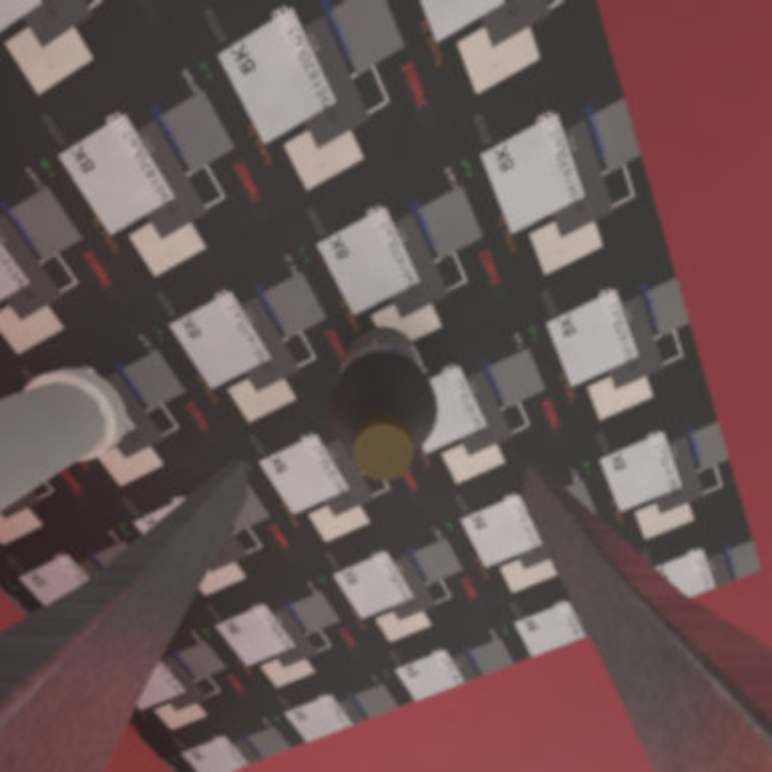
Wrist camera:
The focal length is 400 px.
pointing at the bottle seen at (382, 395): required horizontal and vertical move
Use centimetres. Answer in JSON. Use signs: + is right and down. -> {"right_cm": -0.2, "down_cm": -0.2}
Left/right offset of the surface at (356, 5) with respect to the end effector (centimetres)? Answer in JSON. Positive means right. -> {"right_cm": -2.4}
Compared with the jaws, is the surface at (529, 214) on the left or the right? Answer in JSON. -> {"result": "right"}
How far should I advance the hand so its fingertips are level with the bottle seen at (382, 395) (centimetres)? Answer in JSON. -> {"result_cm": 8.8}
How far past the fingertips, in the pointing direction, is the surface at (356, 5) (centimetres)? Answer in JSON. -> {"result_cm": 25.9}
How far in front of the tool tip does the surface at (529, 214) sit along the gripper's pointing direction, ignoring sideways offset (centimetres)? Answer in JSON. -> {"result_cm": 25.9}
